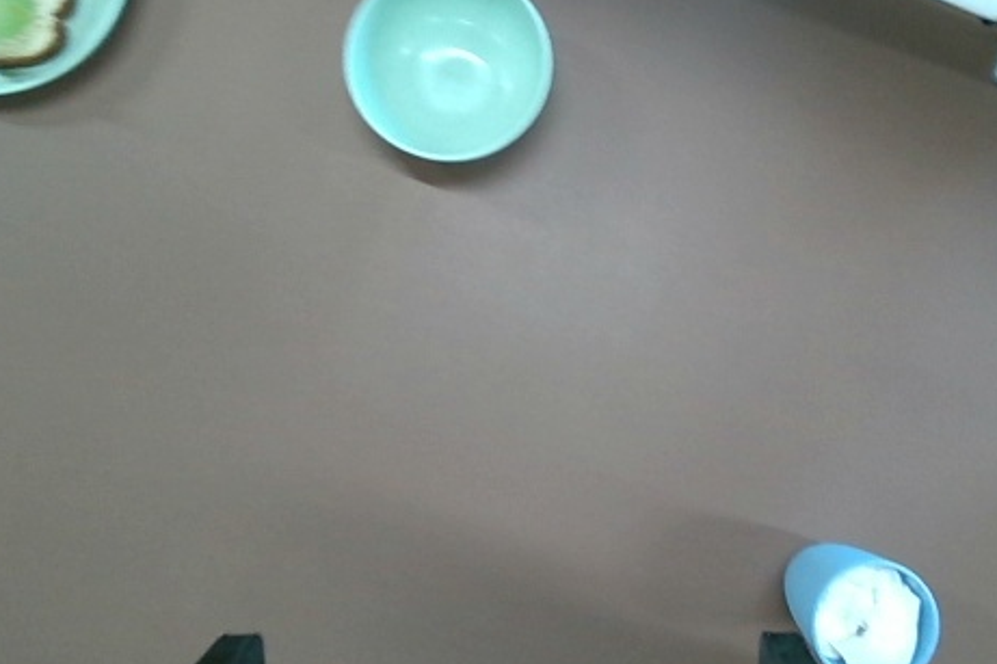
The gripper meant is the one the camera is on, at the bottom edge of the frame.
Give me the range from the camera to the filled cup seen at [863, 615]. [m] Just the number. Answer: 0.544
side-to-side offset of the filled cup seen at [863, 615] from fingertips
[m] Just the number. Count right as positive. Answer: 0.203
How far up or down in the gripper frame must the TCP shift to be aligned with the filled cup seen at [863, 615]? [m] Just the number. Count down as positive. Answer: 0.154
